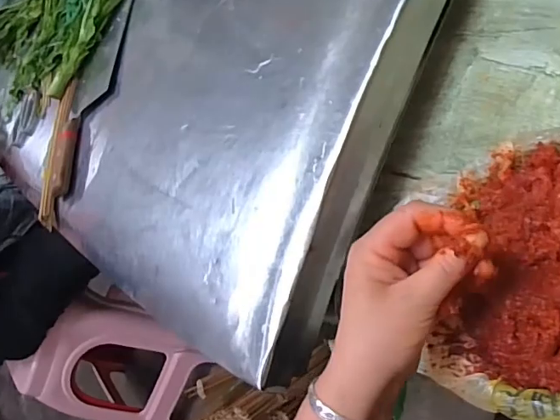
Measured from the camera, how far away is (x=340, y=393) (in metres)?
0.302

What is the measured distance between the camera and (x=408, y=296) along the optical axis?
0.291 m

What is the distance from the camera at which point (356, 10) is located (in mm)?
441

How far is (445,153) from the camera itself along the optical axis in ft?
1.528

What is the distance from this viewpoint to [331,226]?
405 millimetres

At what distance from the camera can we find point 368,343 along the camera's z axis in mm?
295

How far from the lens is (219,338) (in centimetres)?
41.5

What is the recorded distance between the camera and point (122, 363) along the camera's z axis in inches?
60.49
